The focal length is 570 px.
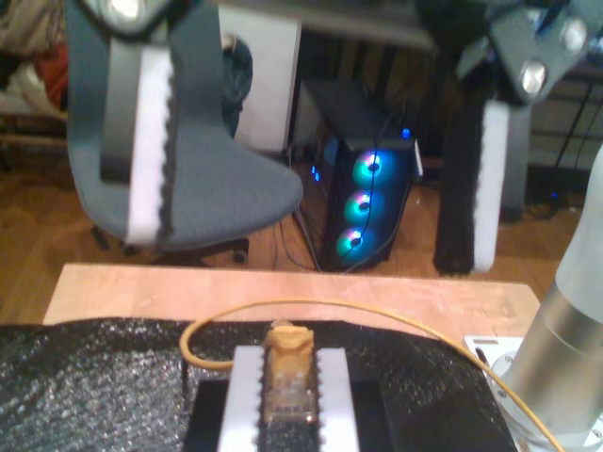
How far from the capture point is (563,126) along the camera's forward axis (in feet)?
8.24

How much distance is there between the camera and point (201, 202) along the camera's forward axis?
4.297 ft

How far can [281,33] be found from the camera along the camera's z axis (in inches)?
75.53

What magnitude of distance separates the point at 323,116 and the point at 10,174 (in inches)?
50.26

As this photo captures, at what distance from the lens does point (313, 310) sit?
26.76 inches

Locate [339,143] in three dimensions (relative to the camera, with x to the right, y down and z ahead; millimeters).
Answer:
(109, -256, 1695)

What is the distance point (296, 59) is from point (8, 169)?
120.4 cm

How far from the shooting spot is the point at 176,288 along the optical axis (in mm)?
686

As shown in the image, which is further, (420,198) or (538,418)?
(420,198)

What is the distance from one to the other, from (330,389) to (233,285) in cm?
59.7

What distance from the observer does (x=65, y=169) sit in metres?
2.31

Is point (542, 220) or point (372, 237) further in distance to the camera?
point (542, 220)

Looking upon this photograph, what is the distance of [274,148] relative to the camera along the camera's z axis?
218.3 centimetres

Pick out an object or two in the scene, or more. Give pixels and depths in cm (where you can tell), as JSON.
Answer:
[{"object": "office chair", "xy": [208, 180], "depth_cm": 138.7}, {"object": "lit computer tower", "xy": [367, 198], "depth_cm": 179.0}, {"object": "cable", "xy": [311, 301]}]

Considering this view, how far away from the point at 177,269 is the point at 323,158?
1189mm

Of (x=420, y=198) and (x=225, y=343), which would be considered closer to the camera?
(x=225, y=343)

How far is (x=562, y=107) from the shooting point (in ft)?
8.08

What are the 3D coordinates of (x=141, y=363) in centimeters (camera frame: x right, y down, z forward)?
(-13.3, 11.0, 47.9)
